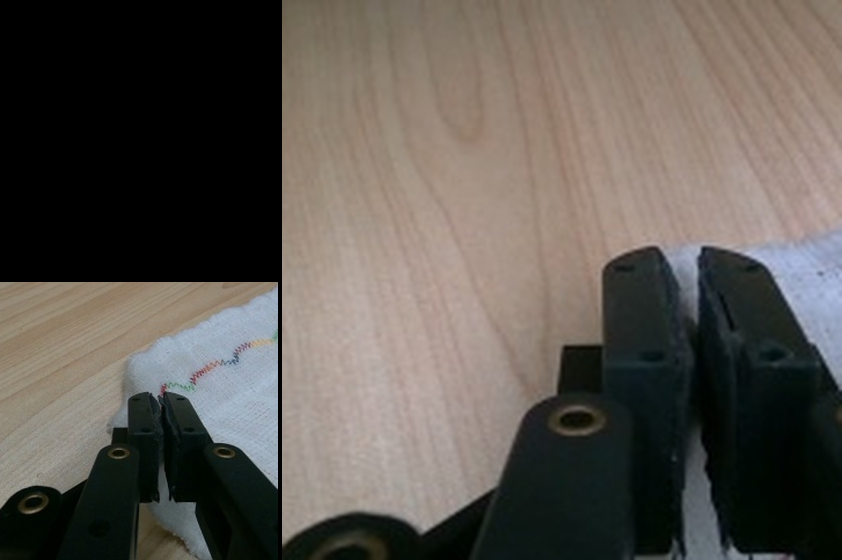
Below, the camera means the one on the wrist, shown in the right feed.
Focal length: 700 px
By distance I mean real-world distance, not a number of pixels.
Query: Calculate the distance from point (289,433) to point (283,289).
Result: 24 millimeters
Query: How far is point (388,308) away from point (510,404)?
Result: 26 millimeters
Query: From the camera, how far is point (283,289)?
Result: 119 millimeters
